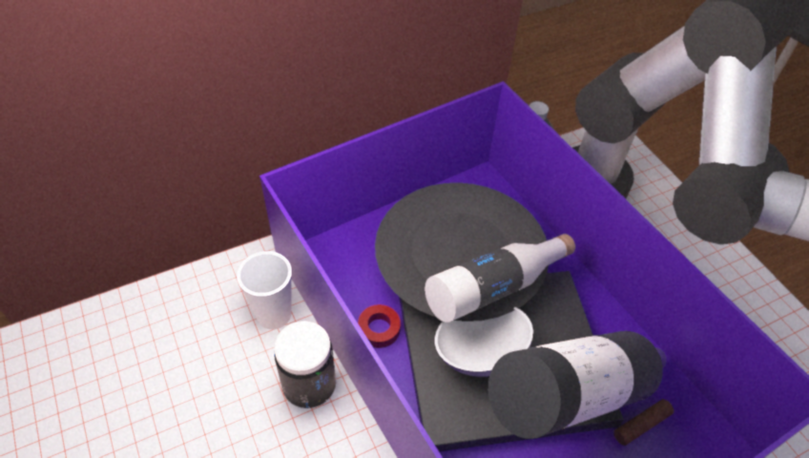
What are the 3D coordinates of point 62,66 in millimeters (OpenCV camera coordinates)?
(-543, -258, 1059)

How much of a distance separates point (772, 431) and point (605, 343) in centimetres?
24.6

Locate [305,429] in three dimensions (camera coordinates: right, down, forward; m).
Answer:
(-0.125, 0.255, 0.846)

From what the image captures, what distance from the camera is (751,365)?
0.792m

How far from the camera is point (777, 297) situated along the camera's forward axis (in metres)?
0.995

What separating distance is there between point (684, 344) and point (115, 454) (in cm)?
73.9

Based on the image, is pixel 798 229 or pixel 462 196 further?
pixel 462 196

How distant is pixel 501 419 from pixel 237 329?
41.3 cm

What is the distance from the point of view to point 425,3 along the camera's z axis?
1294mm

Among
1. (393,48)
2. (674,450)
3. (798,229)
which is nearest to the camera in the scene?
(798,229)

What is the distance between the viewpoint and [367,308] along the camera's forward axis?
93.4cm

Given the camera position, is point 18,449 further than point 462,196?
No

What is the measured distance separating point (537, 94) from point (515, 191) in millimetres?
1281

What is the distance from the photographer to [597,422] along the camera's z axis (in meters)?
0.835

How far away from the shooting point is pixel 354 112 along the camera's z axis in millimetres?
1422

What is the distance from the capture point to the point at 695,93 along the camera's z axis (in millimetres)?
2322

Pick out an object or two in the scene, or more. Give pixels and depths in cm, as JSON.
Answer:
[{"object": "bottle", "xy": [572, 381], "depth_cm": 67.1}]

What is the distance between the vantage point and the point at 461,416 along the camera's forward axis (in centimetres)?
83.4
